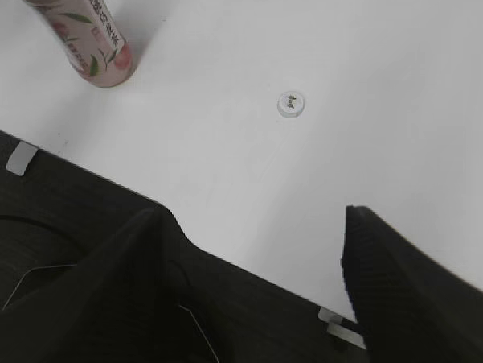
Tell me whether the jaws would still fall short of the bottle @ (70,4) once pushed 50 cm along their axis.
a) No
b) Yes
a)
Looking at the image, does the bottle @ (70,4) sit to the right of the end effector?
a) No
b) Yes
a)
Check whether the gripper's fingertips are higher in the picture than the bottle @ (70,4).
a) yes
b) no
b)
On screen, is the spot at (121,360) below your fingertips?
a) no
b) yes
b)
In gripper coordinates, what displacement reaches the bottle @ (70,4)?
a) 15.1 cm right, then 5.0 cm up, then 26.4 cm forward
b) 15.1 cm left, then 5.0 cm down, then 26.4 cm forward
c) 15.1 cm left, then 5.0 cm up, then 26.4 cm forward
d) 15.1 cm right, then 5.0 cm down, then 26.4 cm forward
c)
